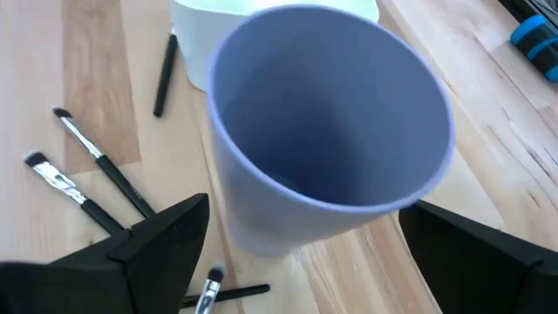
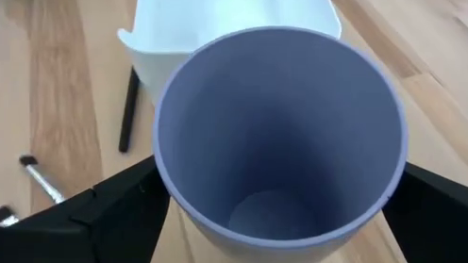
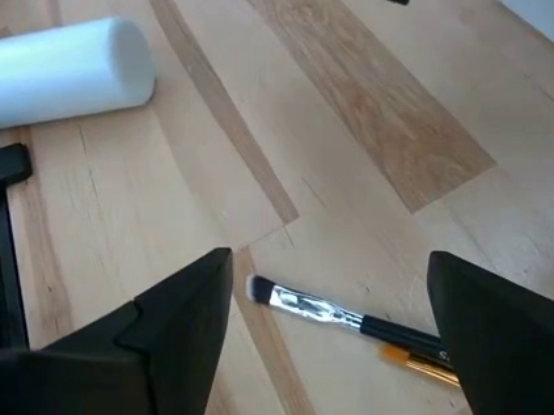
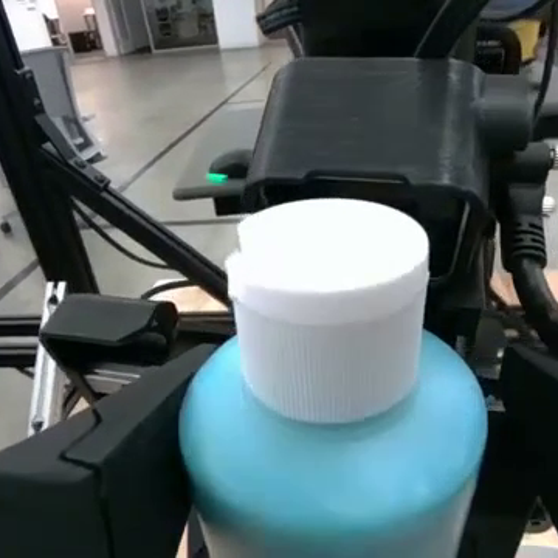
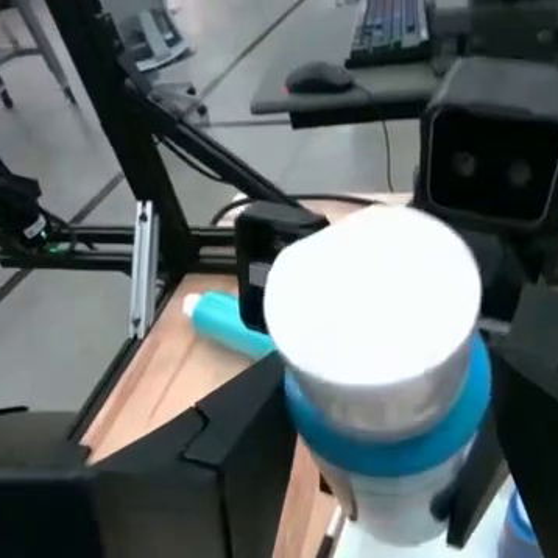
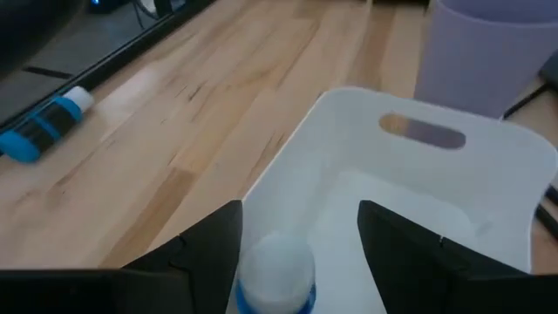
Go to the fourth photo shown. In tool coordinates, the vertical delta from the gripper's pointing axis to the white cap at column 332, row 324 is 1 in up.
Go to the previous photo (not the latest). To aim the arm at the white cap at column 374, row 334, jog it 0 in left and 1 in up.
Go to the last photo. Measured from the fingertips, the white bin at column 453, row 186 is 6 in away.
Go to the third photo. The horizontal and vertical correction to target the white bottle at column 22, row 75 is 6 in left and 1 in up.
